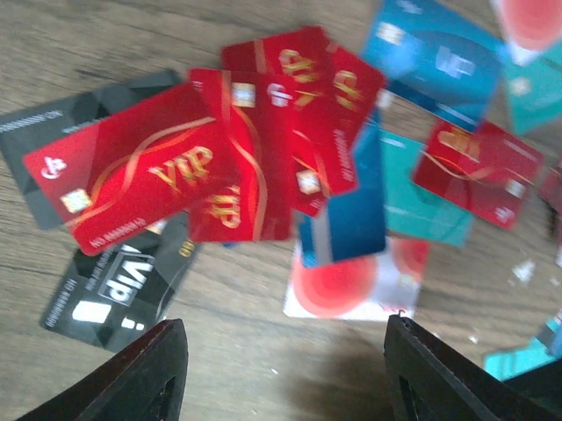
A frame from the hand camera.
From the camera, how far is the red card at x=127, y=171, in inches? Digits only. 6.5
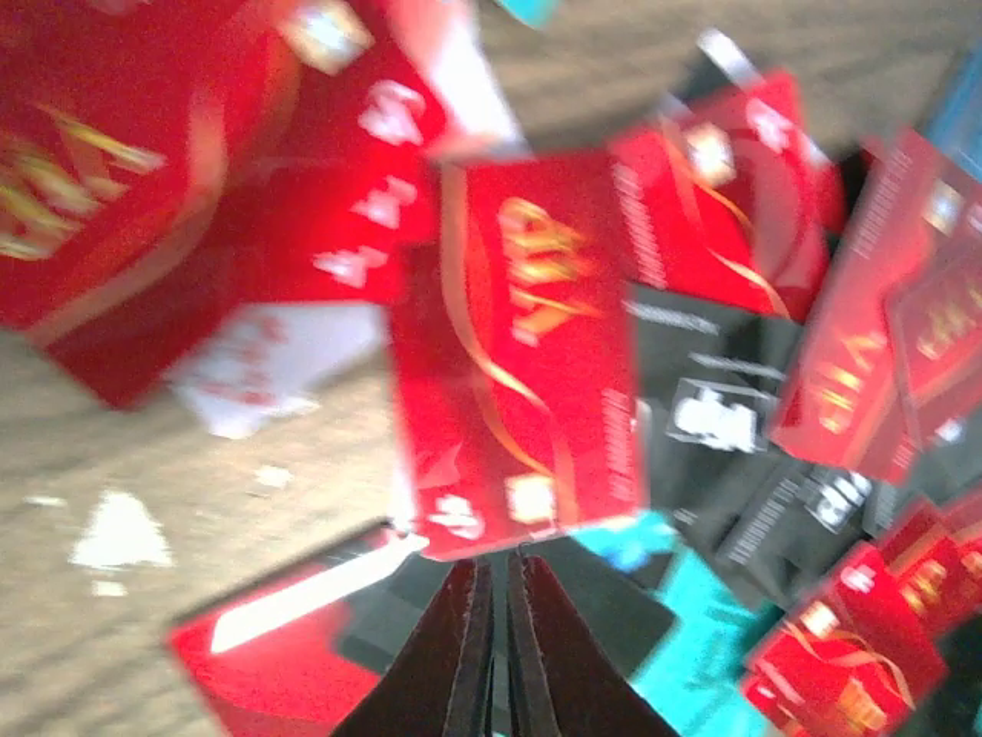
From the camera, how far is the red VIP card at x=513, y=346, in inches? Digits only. 5.2
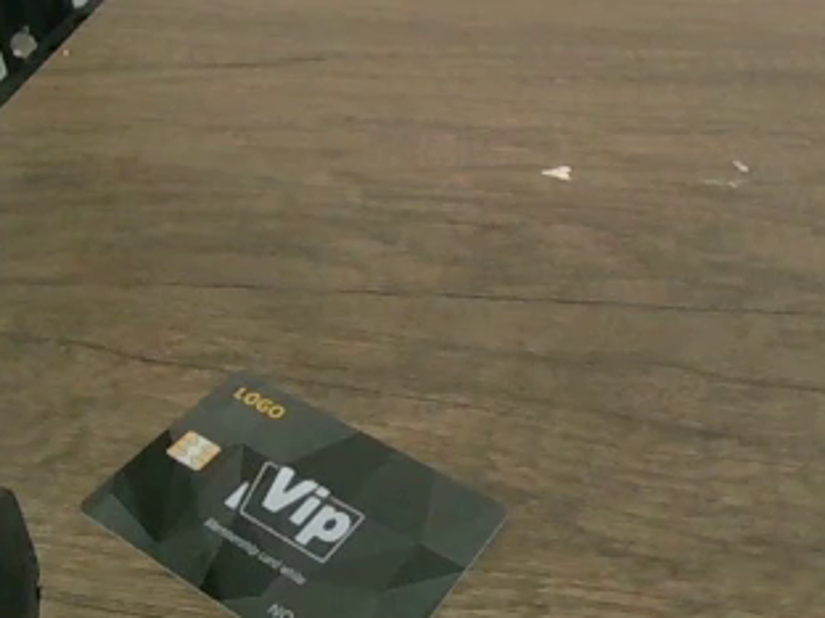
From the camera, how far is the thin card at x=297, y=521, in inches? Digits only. 9.3
